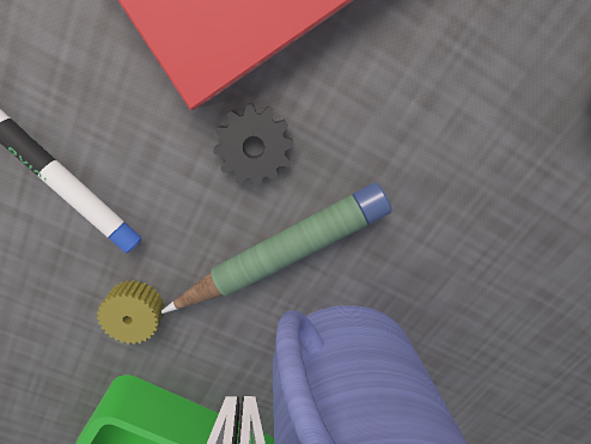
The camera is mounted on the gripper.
Query: For the mug at <373, 430> and the gear at <263, 132>, whose distance to the camera is larger?
Result: The farther one is the gear.
Query: At what distance from the camera does the marker at <290, 245> appear?
Result: 17.8cm.
Query: Camera distance of the spot at pixel <69, 41>?
Result: Looks like 15.4cm.
Query: Is the spot at pixel <326, 86> nearer than 30cm to the camera or not? Yes or no?
Result: yes
